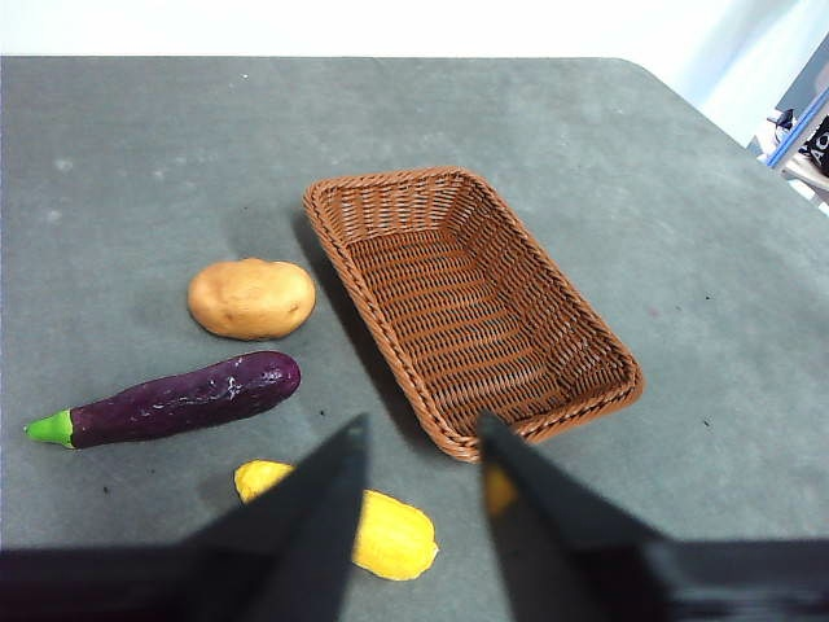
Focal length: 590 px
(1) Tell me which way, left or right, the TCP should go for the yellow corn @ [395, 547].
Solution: left
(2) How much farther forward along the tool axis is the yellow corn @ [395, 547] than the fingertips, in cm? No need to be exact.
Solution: approx. 16 centimeters
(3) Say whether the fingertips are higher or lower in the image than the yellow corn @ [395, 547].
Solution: higher
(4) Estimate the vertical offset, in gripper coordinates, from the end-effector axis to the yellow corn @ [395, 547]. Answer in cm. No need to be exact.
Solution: down by 18 centimeters
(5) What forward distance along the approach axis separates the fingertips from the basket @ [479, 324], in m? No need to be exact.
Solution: approx. 0.38 meters
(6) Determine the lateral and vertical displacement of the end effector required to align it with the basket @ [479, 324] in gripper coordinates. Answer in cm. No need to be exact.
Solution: right by 5 centimeters, down by 13 centimeters
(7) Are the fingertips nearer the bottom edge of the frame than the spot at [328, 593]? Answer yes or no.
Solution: no
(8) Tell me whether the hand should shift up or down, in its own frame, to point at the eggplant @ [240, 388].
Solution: down
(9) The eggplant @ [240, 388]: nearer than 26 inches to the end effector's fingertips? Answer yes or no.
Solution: yes
